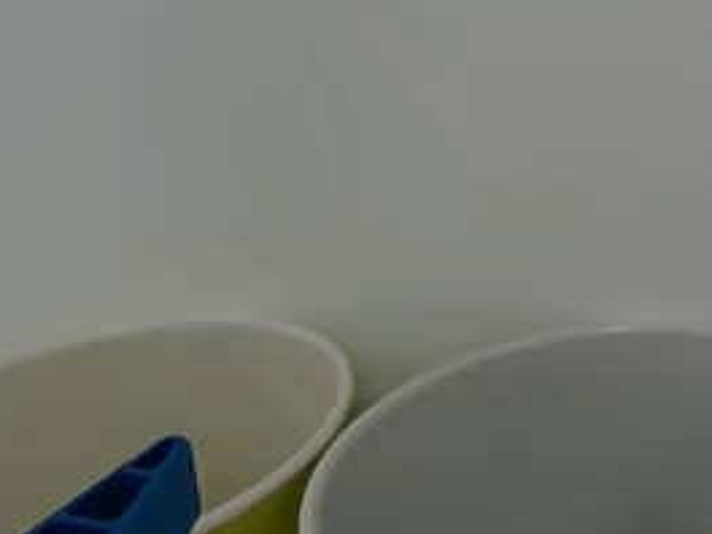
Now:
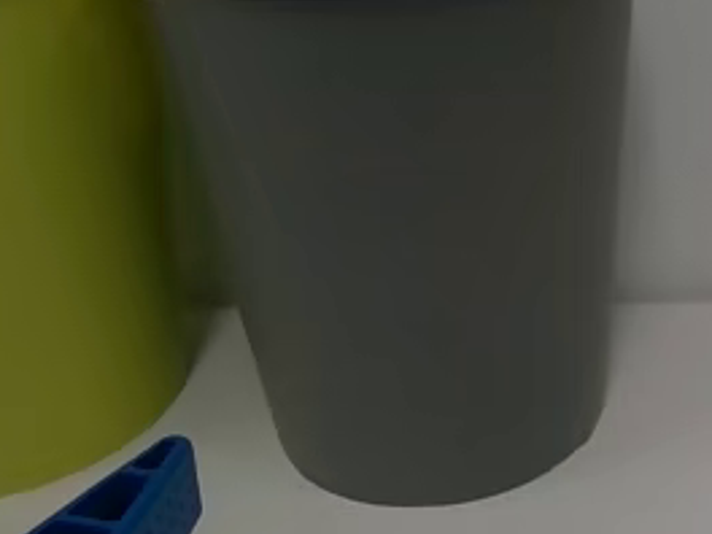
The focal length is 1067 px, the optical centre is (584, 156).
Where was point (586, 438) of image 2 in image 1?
out of view
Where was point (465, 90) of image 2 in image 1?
out of view
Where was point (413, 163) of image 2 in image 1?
out of view
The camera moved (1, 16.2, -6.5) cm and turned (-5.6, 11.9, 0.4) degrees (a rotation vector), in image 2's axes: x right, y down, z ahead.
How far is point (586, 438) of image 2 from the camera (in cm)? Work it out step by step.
In image 1: out of view, so can't triangulate
Depth by eye: about 48.7 cm
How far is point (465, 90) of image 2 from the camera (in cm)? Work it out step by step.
In image 1: out of view, so can't triangulate
Depth by eye: about 36.6 cm
